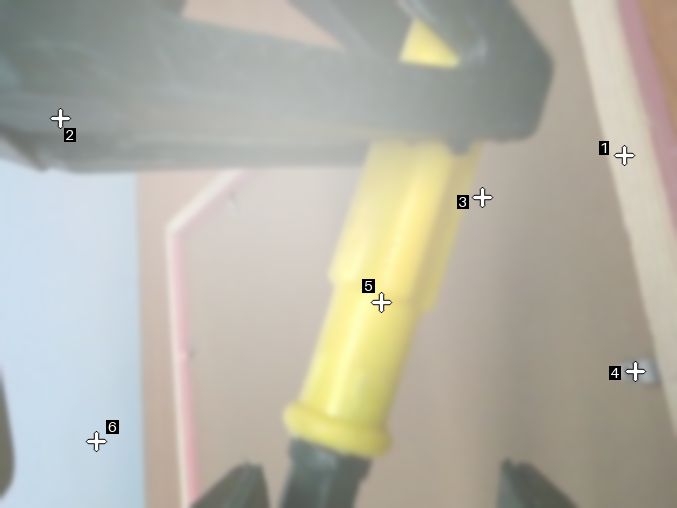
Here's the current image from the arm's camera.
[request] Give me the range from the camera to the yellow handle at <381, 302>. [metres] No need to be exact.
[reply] ~0.09 meters
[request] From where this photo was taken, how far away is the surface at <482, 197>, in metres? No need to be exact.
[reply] ~0.26 meters
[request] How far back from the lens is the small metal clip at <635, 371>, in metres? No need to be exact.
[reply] ~0.20 meters
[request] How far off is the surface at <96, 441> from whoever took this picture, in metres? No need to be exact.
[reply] ~0.63 meters
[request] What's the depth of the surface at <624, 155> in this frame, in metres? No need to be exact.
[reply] ~0.20 meters
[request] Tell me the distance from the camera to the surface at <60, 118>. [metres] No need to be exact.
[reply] ~0.07 meters
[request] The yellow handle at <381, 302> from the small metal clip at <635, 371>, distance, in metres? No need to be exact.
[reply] ~0.15 meters
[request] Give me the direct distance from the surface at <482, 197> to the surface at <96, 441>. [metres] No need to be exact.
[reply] ~0.54 meters
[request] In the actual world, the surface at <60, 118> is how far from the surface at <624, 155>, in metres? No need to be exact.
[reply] ~0.18 meters
